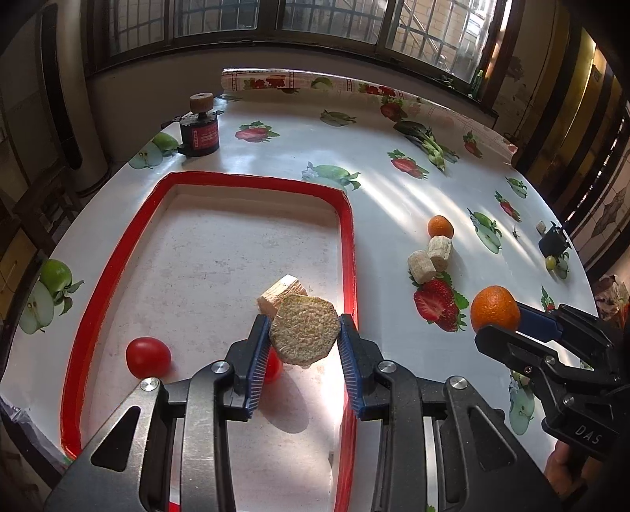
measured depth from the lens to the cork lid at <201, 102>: 257 mm.
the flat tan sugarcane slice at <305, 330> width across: 29 mm.
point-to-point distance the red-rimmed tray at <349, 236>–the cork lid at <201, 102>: 263 mm.
